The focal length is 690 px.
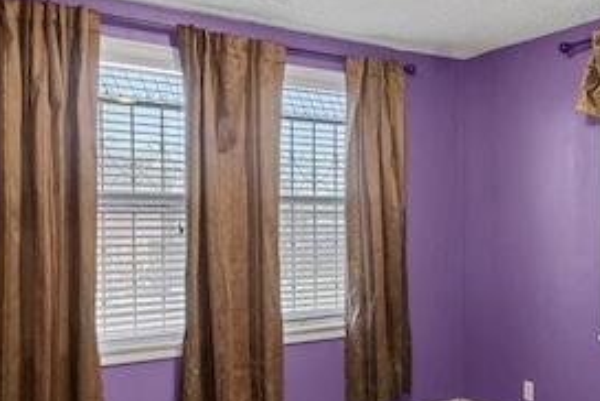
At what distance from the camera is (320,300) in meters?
4.02

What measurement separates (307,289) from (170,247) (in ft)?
2.76

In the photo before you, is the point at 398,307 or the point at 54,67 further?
the point at 398,307

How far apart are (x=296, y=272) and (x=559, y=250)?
150cm

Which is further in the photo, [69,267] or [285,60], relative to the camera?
[285,60]

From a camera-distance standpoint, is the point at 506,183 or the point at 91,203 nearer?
the point at 91,203

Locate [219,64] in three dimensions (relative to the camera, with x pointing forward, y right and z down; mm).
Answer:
(3596, -383, -683)

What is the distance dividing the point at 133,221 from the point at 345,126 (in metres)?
1.31

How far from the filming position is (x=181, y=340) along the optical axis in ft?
11.7

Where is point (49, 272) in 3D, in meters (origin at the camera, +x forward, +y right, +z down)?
(3.14, -1.04, 0.31)

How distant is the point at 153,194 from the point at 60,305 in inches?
26.6

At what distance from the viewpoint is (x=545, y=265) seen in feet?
12.4

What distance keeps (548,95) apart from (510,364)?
163 cm

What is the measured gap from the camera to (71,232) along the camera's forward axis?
3.26 meters

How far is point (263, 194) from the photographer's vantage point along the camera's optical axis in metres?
3.66

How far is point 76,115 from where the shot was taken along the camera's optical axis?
10.7ft

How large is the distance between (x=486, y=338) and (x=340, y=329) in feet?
3.20

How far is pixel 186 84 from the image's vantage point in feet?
11.6

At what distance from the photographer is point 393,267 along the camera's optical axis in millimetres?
4051

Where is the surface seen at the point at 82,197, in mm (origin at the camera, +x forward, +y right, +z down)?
(3247, -936, -11)

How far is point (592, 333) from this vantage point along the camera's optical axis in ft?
11.4
